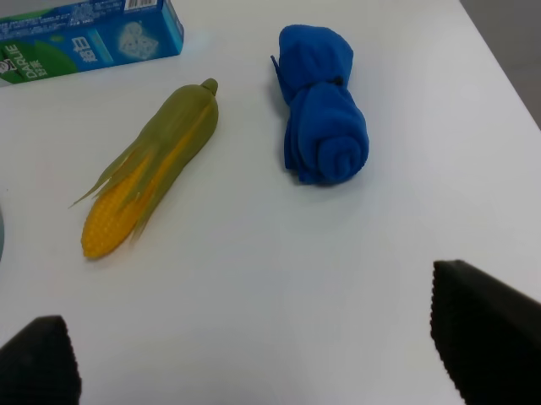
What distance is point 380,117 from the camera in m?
0.464

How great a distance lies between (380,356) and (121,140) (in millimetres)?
304

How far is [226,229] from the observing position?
0.410 m

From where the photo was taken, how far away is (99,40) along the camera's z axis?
0.507 m

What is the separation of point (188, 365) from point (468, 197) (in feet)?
0.798

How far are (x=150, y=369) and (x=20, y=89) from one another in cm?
35.6

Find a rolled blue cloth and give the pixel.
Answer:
[323,105]

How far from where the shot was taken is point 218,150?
46.3 centimetres

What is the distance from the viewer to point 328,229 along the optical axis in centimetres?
39.8

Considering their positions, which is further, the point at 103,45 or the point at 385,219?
the point at 103,45

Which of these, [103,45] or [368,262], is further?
[103,45]

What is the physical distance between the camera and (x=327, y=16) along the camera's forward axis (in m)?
0.559

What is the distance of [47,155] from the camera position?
1.589ft

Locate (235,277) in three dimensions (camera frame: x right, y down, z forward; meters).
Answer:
(-0.028, 0.055, 0.383)

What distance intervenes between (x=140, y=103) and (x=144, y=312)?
230 mm

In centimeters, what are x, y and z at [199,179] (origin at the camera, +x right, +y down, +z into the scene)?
(-6.4, -2.0, 44.5)

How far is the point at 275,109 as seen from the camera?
486 millimetres
